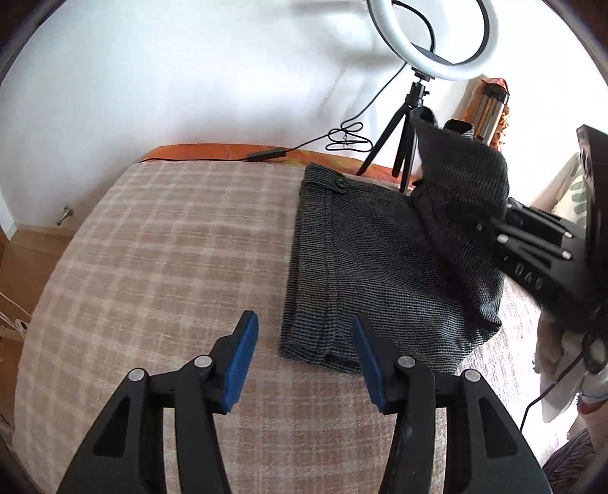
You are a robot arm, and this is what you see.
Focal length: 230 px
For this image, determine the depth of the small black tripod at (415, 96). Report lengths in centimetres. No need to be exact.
28 cm
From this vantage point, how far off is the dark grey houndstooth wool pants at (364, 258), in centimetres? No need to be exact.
24 cm
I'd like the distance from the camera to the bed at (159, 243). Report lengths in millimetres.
227 mm
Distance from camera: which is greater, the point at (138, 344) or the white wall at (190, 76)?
The white wall at (190, 76)
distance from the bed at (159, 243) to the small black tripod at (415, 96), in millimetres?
424 mm
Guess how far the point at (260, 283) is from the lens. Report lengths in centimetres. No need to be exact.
22 cm
